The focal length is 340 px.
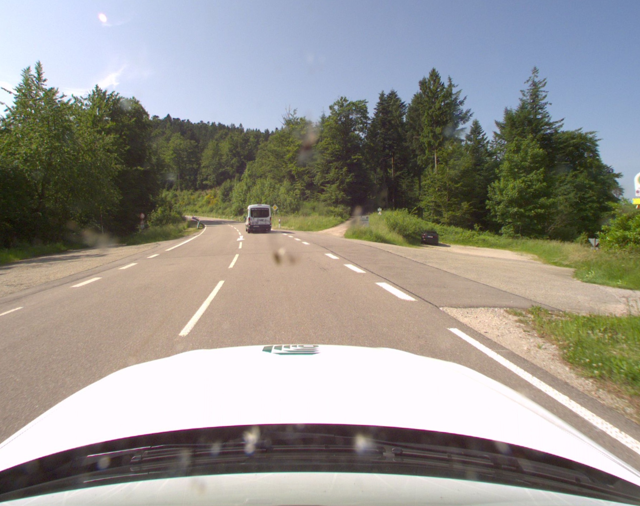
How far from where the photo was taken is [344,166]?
6148 cm

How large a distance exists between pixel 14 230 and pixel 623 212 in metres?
38.3

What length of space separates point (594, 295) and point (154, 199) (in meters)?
72.2

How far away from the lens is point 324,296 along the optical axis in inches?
261

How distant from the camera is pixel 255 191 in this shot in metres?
67.7

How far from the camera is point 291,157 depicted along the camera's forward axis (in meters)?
71.0

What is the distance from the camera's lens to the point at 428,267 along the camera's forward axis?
10.9m

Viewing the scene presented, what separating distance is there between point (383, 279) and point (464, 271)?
3.67m

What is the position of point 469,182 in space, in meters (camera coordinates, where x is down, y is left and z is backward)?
(-9.87, -20.64, -49.71)

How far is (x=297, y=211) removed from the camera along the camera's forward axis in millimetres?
55494

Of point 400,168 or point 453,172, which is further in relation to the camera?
point 400,168

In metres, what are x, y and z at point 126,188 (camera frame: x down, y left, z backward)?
(-9.97, 30.60, -50.88)

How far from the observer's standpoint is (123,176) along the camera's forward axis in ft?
160

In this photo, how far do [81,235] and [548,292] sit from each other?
3815cm

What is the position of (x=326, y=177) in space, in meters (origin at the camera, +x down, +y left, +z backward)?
(-13.11, -1.00, -60.06)

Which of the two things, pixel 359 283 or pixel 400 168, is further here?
pixel 400 168

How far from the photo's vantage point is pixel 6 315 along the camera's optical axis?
5566mm

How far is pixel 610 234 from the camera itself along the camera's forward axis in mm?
14534

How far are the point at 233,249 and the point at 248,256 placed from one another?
116 inches

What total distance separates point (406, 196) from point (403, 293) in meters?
72.6

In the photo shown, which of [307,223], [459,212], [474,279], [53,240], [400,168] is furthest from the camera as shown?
[400,168]

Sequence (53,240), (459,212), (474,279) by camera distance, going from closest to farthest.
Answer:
(474,279)
(53,240)
(459,212)

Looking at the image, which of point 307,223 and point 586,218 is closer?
point 307,223
